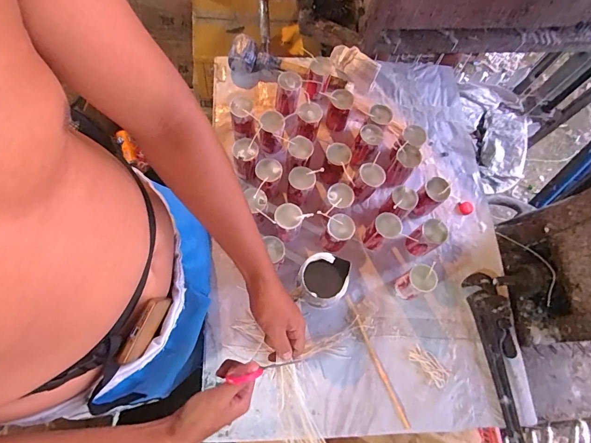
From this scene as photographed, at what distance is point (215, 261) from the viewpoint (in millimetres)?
728

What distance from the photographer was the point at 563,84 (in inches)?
51.56

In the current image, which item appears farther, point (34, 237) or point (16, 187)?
point (34, 237)

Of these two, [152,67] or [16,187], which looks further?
[152,67]

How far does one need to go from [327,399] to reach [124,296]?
0.440 m

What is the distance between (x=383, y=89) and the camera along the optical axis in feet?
2.980

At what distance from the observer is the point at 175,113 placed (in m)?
0.388

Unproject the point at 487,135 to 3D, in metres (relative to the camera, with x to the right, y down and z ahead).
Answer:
(0.540, -0.241, 1.039)

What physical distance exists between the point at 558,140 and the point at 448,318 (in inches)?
55.53

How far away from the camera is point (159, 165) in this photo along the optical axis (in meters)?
0.432

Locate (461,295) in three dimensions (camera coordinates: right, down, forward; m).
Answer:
(0.331, 0.148, 0.738)

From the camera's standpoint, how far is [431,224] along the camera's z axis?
0.685 meters

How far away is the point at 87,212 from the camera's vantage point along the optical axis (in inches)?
12.49

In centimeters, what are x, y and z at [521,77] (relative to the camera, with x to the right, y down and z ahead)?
(86.2, -54.8, 141.2)

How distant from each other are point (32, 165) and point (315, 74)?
64.4cm

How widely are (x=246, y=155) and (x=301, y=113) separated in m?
0.143

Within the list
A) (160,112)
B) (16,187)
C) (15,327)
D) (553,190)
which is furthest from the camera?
(553,190)

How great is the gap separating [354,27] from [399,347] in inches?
29.79

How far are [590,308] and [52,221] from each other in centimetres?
82.5

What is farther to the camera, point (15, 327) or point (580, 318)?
point (580, 318)

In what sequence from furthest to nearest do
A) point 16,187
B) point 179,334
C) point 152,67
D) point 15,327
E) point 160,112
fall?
point 179,334
point 160,112
point 152,67
point 15,327
point 16,187

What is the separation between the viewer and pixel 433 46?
0.902m

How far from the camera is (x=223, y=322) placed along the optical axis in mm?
687
